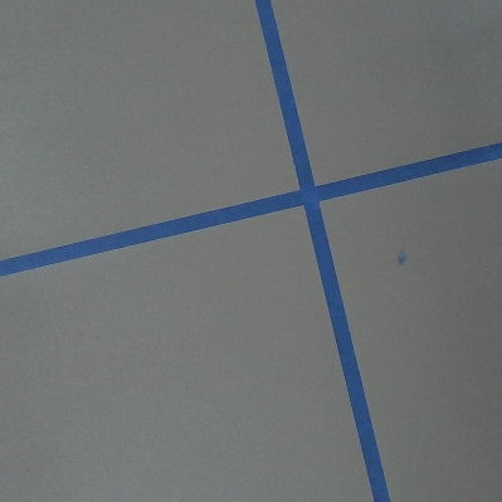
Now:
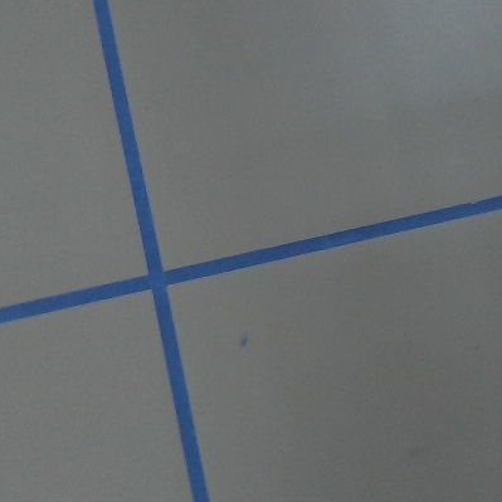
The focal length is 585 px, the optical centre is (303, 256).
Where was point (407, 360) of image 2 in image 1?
out of view
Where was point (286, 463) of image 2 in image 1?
[449, 388]
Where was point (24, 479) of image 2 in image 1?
[185, 395]
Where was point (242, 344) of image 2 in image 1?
[400, 263]
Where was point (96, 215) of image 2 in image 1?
[245, 127]
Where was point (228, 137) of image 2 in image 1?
[381, 39]
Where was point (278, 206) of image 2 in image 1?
[438, 114]
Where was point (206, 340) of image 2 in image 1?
[363, 258]
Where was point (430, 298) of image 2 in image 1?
out of view
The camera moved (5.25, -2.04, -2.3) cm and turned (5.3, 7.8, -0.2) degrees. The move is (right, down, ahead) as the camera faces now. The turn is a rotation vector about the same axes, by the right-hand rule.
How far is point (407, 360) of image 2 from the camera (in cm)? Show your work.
Same point in image 1: out of view, so can't triangulate
Depth ≈ 41.4 cm
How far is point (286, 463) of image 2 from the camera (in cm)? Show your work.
Same point in image 1: (449, 388)
Lens distortion: small
With the camera's turn undone = (449, 388) rotated by (-5.3, -7.8, 0.2) degrees = (369, 443)
Shift in x = 369 − 286 = 83 px
Pixels from centre = 369 − 303 = 66 px
Depth = (focal length × move right − pixels from centre × move ahead) / shift = (585 × 5.25 − 66 × (-2.3)) / 83 = (3071.25 − (-151.8)) / 83 = 3223.05 / 83 = 38.8 cm
